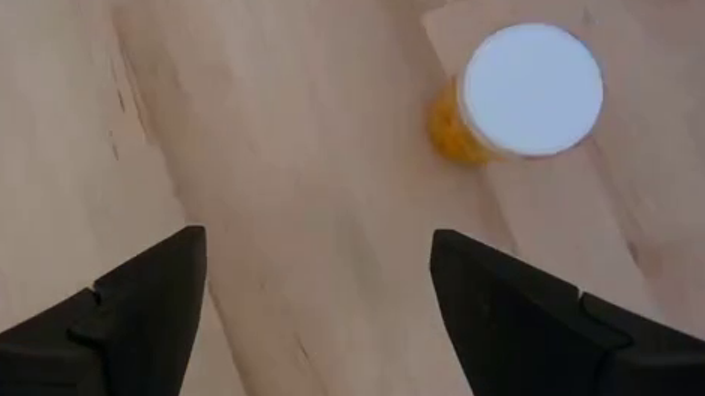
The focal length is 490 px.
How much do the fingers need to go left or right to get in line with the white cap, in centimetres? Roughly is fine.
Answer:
7 cm right.
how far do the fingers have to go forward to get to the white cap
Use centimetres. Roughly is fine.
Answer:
7 cm.
